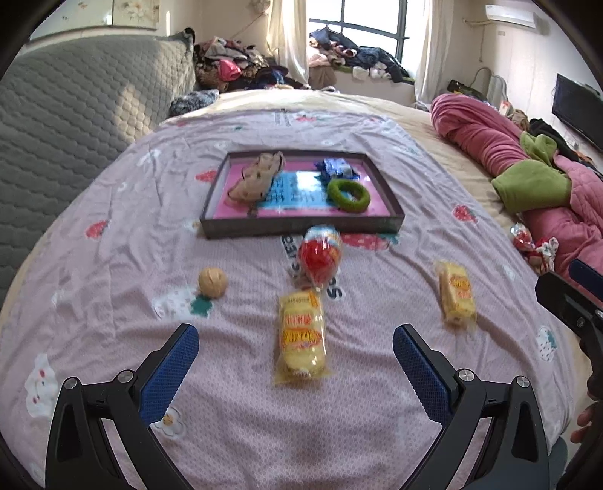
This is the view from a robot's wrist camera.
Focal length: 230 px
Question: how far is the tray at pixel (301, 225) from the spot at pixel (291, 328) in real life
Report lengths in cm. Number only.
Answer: 16.3

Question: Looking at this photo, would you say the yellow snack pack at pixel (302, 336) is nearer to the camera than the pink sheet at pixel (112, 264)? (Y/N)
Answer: Y.

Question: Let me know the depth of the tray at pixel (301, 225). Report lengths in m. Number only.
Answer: 0.323

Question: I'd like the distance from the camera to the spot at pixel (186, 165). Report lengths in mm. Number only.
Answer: 465

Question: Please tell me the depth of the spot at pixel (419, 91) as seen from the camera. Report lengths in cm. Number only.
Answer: 200.2

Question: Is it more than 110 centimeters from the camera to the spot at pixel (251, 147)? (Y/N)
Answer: N.

